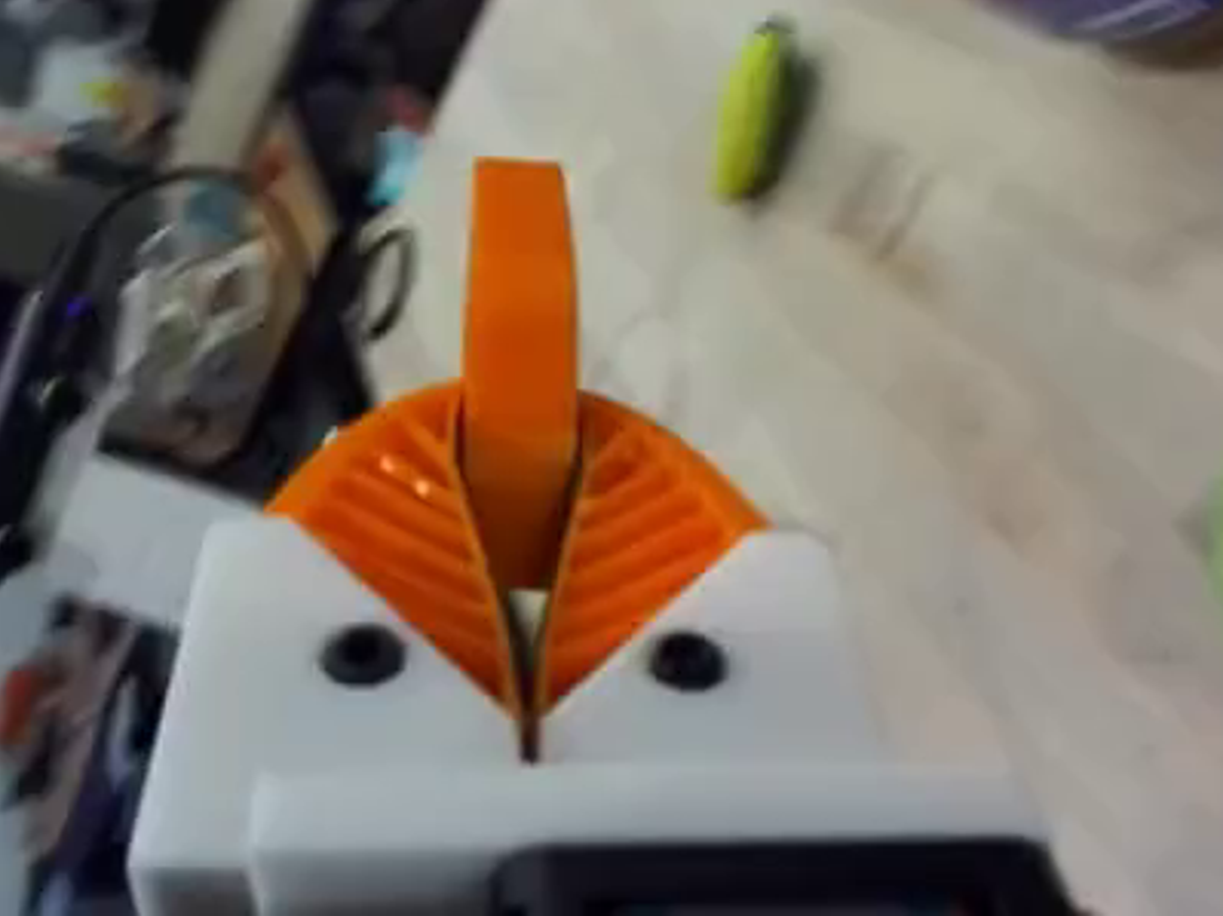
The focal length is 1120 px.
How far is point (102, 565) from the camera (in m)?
0.44
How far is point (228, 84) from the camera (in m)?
2.31
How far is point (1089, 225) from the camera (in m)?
0.39
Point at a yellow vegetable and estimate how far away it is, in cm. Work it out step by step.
Position in the image: (752, 111)
Edges: (743, 201), (781, 15)
Size in the image = sqrt((781 - 743)^2 + (201 - 15)^2) = 190 px
Real size ≈ 9.2 cm
Depth = focal length * real size / size in the image = 1120 * 9.2 / 190 = 54.2 cm
